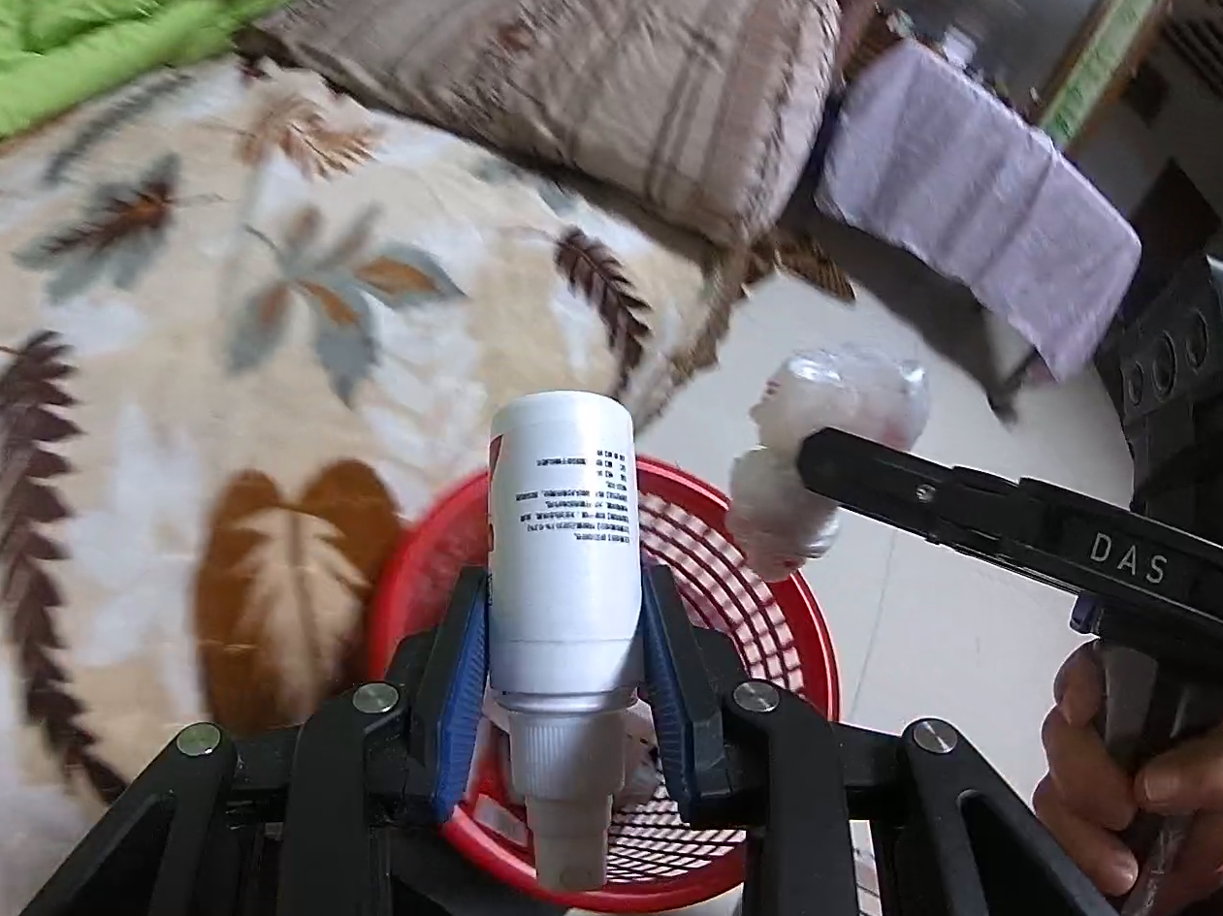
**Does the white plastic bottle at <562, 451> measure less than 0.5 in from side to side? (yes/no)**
no

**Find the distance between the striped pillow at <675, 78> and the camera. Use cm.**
approx. 42.8 cm

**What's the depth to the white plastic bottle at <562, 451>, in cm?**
approx. 11.2 cm

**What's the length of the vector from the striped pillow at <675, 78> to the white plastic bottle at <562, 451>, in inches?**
approx. 17.4 in

